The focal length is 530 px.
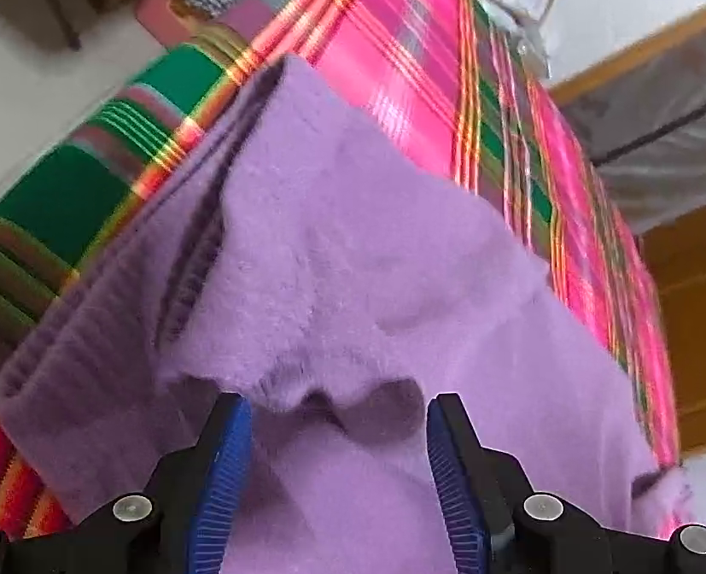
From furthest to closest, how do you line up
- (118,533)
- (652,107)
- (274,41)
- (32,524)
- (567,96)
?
1. (652,107)
2. (567,96)
3. (274,41)
4. (32,524)
5. (118,533)

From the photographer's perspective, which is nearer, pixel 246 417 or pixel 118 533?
pixel 118 533

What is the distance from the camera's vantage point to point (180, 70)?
184 millimetres

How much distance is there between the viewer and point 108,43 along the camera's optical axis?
38.94 inches

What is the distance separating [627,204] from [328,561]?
2.102m

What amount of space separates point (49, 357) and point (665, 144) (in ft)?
6.750

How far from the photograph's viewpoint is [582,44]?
1281mm

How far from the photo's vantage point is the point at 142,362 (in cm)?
12.3

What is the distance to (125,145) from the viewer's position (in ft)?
0.511

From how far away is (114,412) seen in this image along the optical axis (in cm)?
11.3

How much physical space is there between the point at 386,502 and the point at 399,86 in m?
0.249

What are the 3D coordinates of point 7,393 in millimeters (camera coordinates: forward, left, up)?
(98, 77, -24)

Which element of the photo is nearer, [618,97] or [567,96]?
[567,96]

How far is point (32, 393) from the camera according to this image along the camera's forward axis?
0.319 ft

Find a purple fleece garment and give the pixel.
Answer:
[365, 265]

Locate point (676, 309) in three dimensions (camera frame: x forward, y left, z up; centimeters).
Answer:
(153.9, -109.1, -8.4)

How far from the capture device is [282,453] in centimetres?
15.2

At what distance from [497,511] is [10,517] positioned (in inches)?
4.21
